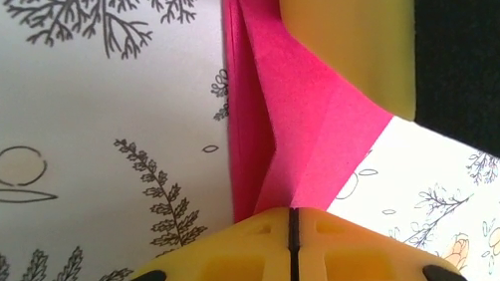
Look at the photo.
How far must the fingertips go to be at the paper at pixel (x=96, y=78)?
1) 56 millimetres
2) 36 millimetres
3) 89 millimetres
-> 1)
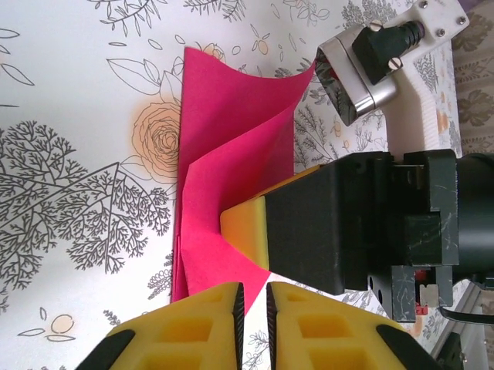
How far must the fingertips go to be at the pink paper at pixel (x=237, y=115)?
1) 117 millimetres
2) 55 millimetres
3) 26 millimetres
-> 1)
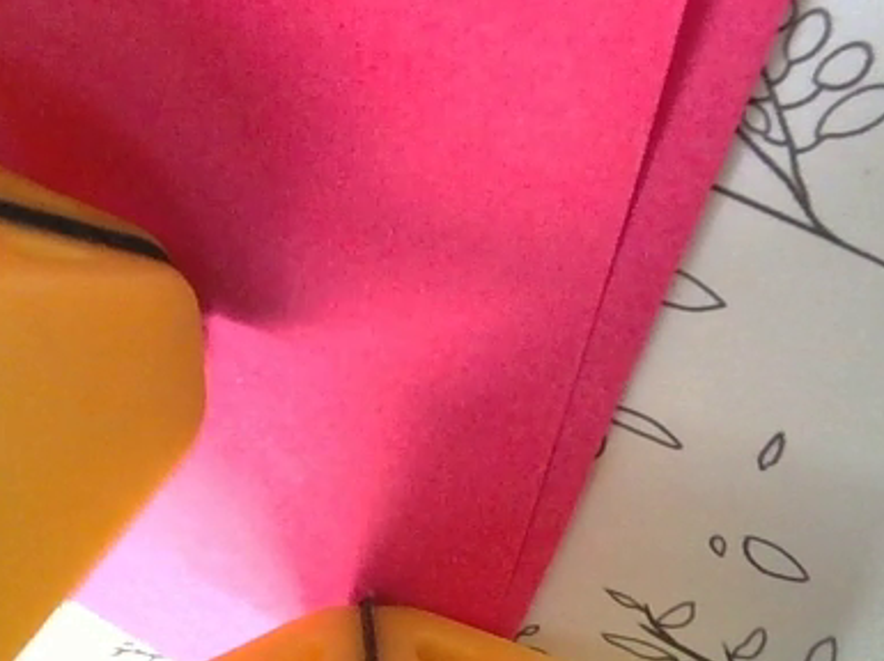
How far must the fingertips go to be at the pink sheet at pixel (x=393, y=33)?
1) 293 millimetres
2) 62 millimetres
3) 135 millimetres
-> 2)
